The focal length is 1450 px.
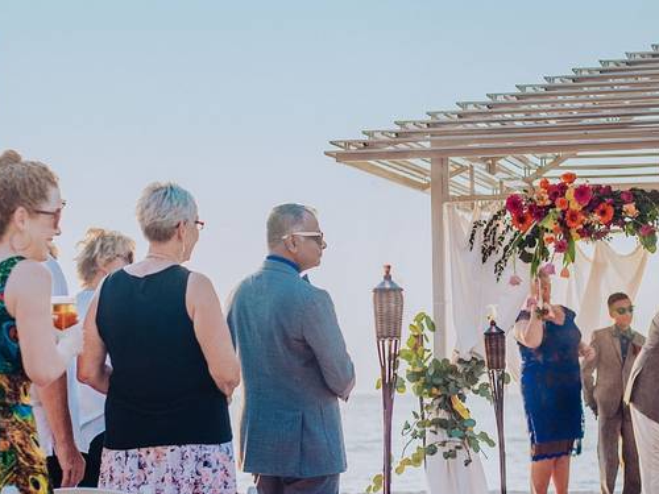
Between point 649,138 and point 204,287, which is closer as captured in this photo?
point 204,287

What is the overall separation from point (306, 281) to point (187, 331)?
1246mm

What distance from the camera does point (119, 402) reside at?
16.5 feet

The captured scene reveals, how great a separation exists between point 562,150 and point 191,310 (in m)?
4.21

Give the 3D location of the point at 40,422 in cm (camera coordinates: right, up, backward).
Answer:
(-121, -73, -609)

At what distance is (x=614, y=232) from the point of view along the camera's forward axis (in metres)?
8.96

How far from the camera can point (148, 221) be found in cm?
509

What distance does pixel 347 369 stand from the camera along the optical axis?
236 inches

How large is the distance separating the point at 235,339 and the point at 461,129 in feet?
10.3

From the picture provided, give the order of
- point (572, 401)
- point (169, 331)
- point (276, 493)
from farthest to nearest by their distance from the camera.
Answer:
point (572, 401)
point (276, 493)
point (169, 331)

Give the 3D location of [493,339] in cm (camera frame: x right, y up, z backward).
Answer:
(83, -47, -730)

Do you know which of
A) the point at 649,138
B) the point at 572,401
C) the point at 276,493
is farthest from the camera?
the point at 572,401

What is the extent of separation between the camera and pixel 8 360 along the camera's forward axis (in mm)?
4411

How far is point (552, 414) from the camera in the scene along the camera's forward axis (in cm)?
1027

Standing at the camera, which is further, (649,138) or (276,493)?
(649,138)

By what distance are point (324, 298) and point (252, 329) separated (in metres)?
0.33

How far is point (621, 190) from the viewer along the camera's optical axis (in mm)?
8710

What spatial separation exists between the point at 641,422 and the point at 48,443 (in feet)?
13.2

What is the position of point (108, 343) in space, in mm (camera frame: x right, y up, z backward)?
(-772, -337, -5085)

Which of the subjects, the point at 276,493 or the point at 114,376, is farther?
the point at 276,493

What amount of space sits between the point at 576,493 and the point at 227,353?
725 inches

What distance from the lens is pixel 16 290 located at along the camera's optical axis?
438 cm

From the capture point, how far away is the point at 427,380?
27.7 feet
